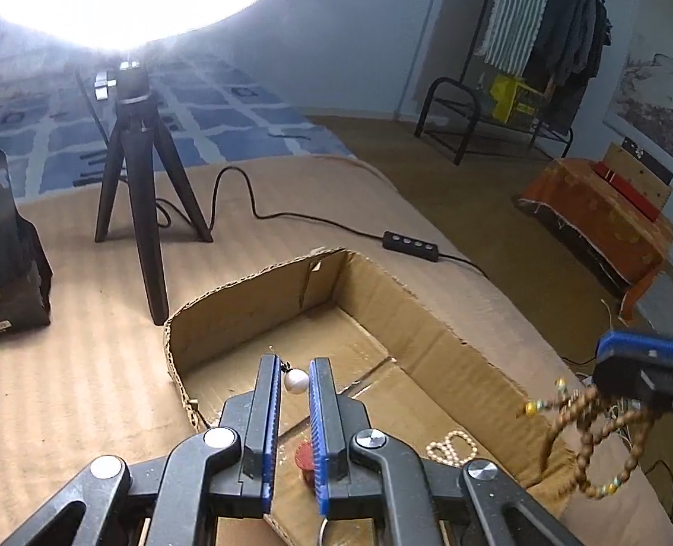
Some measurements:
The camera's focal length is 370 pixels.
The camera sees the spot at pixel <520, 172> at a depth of 2.02 meters.
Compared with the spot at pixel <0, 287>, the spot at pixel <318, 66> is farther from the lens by 1.41 meters.
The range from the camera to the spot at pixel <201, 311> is 0.22 meters.
